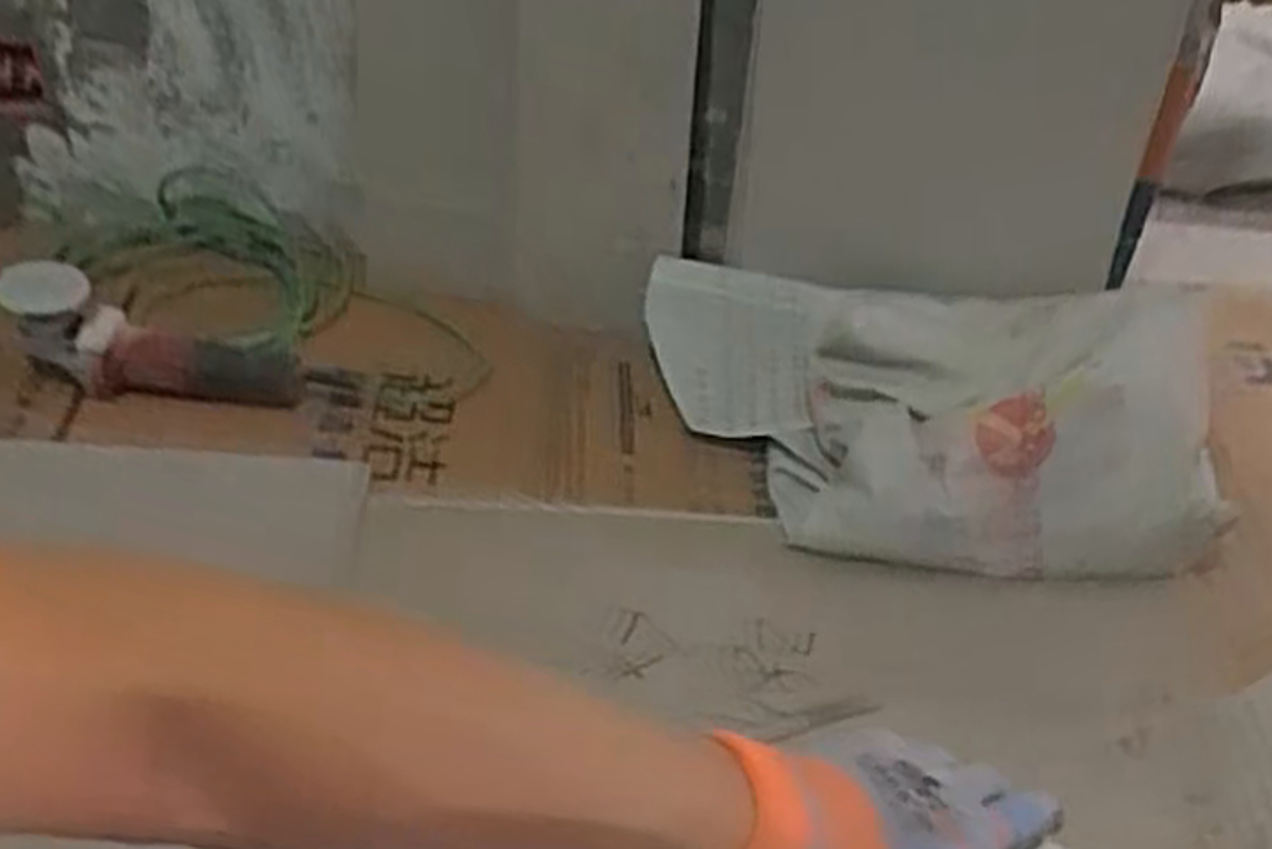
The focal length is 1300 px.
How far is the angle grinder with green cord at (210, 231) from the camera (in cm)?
131.3
